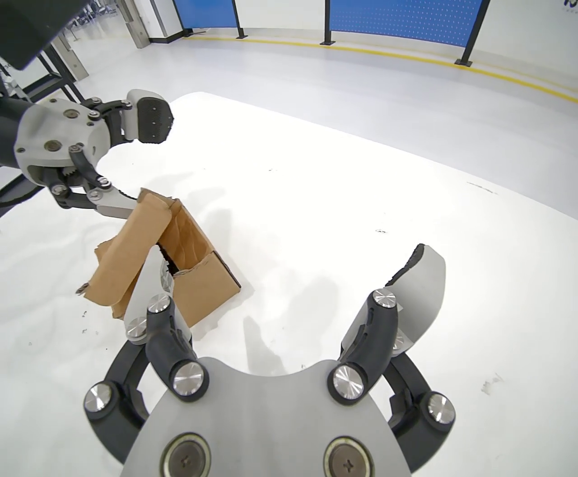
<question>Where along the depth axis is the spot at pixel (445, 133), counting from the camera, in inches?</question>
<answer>about 48.4 in</answer>
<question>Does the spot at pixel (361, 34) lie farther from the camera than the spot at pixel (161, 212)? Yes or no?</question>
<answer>yes</answer>
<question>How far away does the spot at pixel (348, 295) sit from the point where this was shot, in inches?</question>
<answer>about 8.3 in</answer>
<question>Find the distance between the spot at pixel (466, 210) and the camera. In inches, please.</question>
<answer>about 9.3 in</answer>
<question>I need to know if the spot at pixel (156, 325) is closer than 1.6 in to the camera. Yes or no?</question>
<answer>no</answer>
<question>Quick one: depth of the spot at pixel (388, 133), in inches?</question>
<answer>about 51.2 in</answer>
